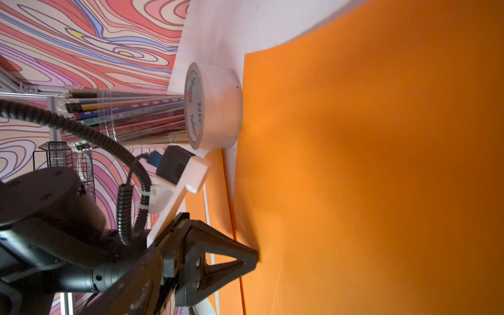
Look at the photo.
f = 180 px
Is the orange sheet near (368,206) higher or lower than the gripper's aim point in the wrist camera, and by what distance?
up by 0.022 m
Determine the lateral and vertical displacement of the end effector required to align it with the tape roll near (214,96) in the gripper's own frame.
left by 0.031 m / up by 0.059 m
How far is the orange sheet near (368,206) beyond where the jaws currently end, along the gripper axis?
0.013 m
How far must you still advance to be level with the tape roll near (214,96)?
0.124 m
For alignment with the orange sheet near (368,206), would you move the gripper left or right?
right
